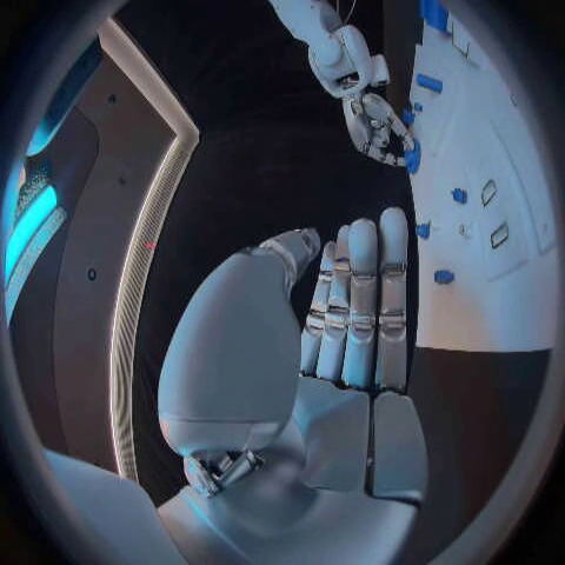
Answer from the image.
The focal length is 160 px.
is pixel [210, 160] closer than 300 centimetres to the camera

Yes

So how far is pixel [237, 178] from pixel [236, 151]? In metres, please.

0.300 metres

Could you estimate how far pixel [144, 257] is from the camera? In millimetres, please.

1088 millimetres

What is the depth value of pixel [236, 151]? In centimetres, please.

109.9 centimetres

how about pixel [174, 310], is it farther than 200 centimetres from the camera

No

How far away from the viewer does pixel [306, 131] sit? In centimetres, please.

89.7 centimetres

